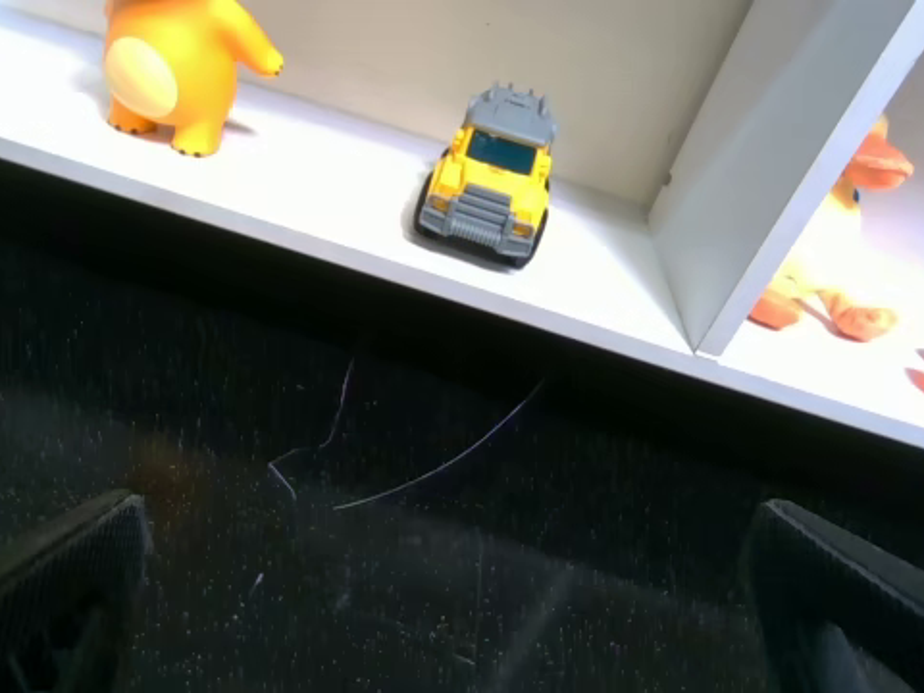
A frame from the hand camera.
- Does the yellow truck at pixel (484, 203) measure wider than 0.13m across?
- no
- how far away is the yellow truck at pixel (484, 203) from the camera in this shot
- about 0.292m
